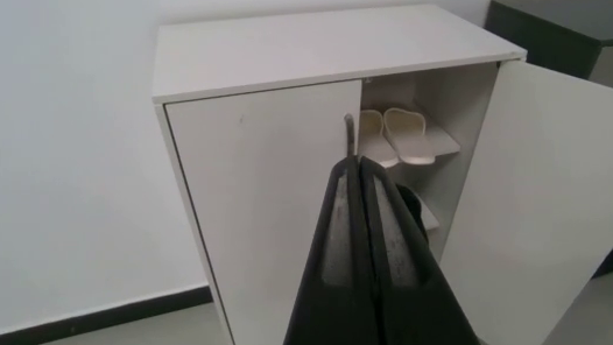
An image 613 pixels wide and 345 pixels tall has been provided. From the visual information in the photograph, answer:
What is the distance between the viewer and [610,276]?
123.1 centimetres

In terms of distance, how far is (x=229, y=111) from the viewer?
1.584ft

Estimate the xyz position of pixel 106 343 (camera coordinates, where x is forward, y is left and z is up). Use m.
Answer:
(1.059, 0.550, -0.472)

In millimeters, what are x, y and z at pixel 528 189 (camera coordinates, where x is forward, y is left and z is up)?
(654, -396, -30)

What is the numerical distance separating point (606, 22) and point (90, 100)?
3.179 ft

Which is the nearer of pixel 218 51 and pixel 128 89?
pixel 218 51

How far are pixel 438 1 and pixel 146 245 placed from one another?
2.908 ft

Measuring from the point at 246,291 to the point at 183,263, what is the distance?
1.340 ft

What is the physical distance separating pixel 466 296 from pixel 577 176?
0.42 m

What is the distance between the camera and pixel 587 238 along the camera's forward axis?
61.3 centimetres

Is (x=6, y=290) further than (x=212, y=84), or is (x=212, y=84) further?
(x=6, y=290)

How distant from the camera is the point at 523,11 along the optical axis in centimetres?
74.4

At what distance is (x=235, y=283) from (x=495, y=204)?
0.51 m

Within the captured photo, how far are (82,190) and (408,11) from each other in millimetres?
764

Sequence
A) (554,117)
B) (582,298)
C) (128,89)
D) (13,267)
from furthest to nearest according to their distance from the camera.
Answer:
(582,298) > (13,267) > (128,89) > (554,117)

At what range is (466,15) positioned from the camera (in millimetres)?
822

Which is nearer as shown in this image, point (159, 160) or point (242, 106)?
point (242, 106)

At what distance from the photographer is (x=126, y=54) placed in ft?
2.29

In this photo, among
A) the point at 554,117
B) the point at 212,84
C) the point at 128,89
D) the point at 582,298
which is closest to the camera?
the point at 212,84

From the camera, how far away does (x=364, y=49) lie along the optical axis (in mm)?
554

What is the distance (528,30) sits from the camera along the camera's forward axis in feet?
2.41

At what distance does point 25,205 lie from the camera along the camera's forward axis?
81.8 cm

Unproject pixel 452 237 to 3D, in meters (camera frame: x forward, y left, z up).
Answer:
(0.838, -0.331, -0.146)
